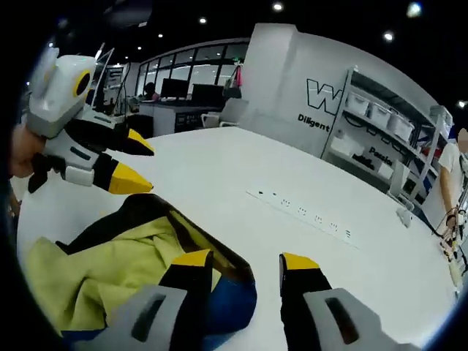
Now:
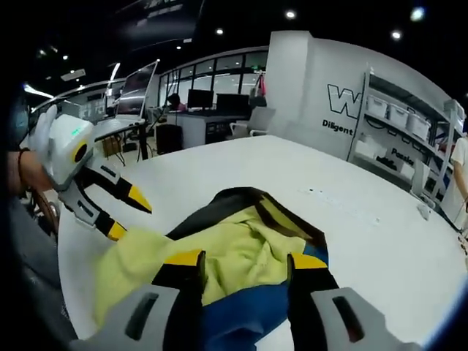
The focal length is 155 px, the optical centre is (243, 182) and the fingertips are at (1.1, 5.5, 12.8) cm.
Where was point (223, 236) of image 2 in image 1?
[117, 256]
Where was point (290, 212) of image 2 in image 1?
[206, 230]
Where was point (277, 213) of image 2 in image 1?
[192, 230]
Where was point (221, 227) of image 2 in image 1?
[113, 246]
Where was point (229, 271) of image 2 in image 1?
[113, 300]
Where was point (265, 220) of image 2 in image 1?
[179, 236]
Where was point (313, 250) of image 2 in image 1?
[232, 285]
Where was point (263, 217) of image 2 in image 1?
[178, 232]
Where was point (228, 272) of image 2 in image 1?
[111, 301]
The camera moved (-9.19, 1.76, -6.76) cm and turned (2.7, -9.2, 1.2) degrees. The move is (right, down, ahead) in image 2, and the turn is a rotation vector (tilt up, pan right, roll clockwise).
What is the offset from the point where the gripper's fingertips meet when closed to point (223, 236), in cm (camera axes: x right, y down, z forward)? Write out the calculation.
In image 1: (117, 256)
Lens distortion: too large to triangulate
Depth by eye: about 19.1 cm
Right of the camera: about -2.6 cm
Down from the camera: about 6.9 cm
From the fingertips = (right, down, depth) - fingertips = (-2.6, 6.9, 19.1) - (1.1, 5.5, 12.8) = (-3.7, 1.4, 6.3) cm
If I closed now, would that point be between the fingertips? no
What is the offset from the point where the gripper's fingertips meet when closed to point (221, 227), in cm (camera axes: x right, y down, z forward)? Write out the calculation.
In image 1: (113, 246)
Lens distortion: too large to triangulate
Depth by eye: about 19.6 cm
Right of the camera: about -2.9 cm
Down from the camera: about 5.9 cm
From the fingertips = (right, down, depth) - fingertips = (-2.9, 5.9, 19.6) - (1.1, 5.5, 12.8) = (-4.0, 0.4, 6.8) cm
If I closed now, would that point be between the fingertips? no
